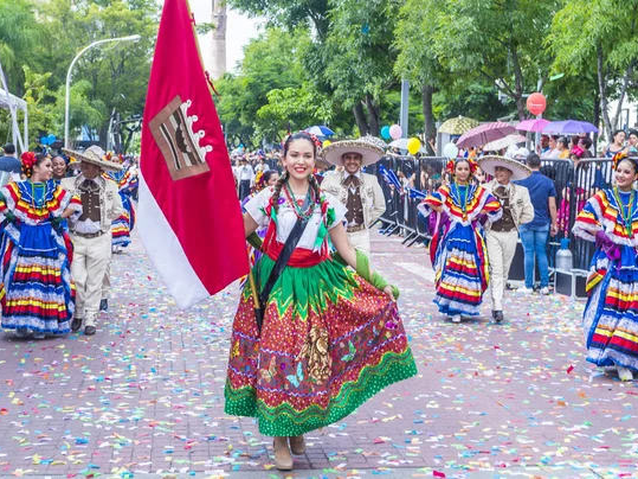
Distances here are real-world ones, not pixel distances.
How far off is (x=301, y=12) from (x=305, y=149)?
106ft

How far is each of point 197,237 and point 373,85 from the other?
2843 centimetres

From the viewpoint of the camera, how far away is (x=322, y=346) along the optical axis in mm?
5848

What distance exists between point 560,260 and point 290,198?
9048mm

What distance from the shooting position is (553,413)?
24.7 feet

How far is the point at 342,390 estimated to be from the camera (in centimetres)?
594

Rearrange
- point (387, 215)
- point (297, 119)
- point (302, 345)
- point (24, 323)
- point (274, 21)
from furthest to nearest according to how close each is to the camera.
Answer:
point (297, 119) → point (274, 21) → point (387, 215) → point (24, 323) → point (302, 345)

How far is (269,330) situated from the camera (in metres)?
5.80

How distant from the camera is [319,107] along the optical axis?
42472 mm

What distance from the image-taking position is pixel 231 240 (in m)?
5.62

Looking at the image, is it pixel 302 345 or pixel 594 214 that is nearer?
pixel 302 345

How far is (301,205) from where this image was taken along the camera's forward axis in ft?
20.0

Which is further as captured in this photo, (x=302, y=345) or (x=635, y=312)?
(x=635, y=312)

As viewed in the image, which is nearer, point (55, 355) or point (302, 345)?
point (302, 345)

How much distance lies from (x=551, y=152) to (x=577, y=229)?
9956mm

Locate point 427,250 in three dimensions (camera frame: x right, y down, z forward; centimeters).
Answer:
(210, 22, 2134)

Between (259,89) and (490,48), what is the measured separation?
112 ft

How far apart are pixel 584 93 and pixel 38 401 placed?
2227 cm

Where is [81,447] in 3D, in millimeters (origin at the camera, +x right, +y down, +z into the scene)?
(-1374, 1200, 6400)

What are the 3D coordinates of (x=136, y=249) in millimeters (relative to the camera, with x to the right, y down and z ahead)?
(-3528, 195, 21436)

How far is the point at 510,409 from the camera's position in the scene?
301 inches

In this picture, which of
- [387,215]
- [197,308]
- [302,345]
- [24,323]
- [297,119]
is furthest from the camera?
[297,119]

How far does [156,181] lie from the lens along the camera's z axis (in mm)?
5538
